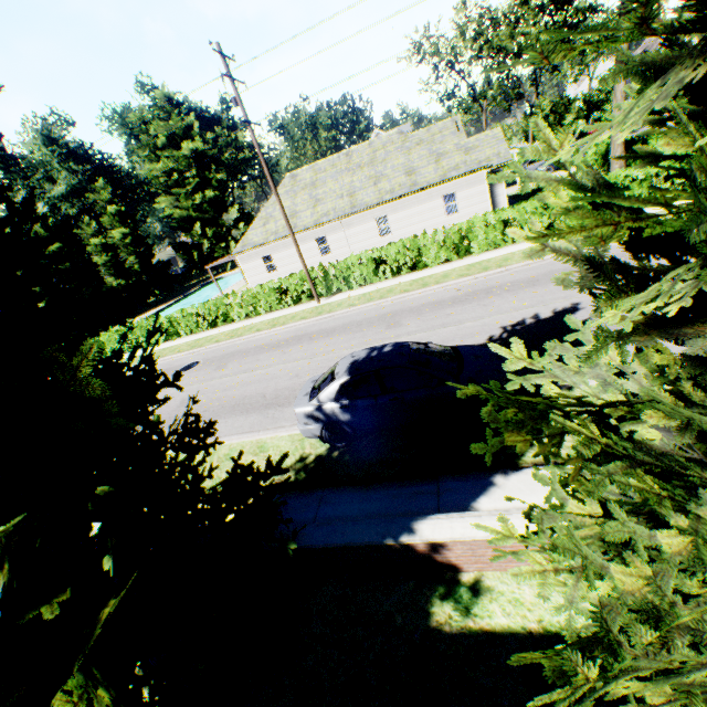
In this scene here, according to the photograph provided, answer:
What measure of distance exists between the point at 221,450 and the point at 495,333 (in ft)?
27.6

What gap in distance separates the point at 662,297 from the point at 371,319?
1349 cm

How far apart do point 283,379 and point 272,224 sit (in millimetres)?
20758

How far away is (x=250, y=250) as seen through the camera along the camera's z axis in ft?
95.1

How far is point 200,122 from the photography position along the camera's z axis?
72.2m

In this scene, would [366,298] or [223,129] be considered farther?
[223,129]

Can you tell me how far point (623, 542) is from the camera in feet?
8.69

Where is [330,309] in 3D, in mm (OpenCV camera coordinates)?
(-1139, -2195, 17781)

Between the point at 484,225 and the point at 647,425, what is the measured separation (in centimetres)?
1734

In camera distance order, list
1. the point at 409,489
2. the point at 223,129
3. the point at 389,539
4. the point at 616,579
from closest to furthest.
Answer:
the point at 616,579
the point at 389,539
the point at 409,489
the point at 223,129

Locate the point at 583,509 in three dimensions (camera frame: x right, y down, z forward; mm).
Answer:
(1843, 1251, 2828)

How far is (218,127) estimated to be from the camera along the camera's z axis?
74062 millimetres

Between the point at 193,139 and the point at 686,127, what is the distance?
200 ft

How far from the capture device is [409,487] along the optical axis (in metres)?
6.31

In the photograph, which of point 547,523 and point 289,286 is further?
point 289,286

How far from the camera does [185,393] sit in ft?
47.2

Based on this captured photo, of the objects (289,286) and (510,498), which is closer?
(510,498)

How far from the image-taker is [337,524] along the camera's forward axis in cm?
523

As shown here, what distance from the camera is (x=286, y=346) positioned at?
15.4m

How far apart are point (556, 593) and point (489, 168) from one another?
84.8 ft

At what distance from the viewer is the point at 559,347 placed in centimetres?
309

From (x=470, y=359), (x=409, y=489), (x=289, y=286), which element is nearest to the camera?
(x=409, y=489)

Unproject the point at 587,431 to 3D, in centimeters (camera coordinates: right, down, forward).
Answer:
(153, 51, 231)
